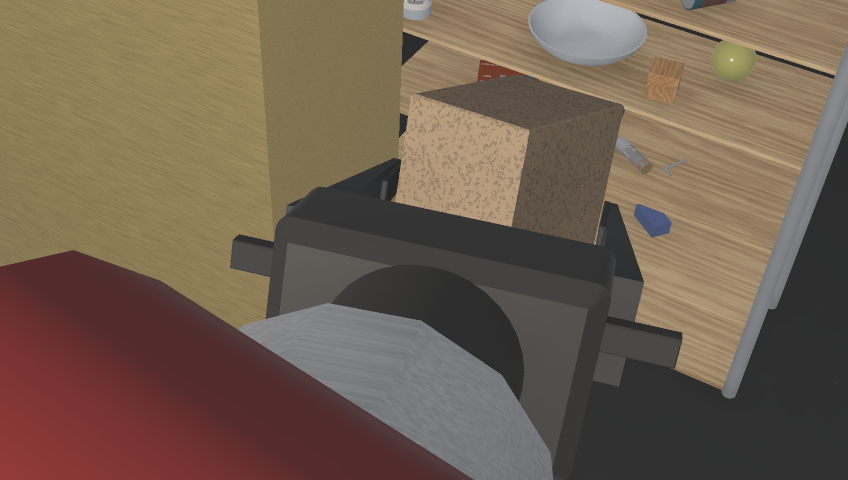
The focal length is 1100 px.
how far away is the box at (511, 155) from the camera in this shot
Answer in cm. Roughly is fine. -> 36
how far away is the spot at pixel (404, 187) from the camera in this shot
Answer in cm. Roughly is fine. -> 39
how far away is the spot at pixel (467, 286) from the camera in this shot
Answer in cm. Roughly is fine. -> 25
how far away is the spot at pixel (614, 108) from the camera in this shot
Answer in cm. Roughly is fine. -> 41
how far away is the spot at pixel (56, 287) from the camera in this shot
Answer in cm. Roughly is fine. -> 15
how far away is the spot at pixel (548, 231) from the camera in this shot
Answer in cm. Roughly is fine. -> 40
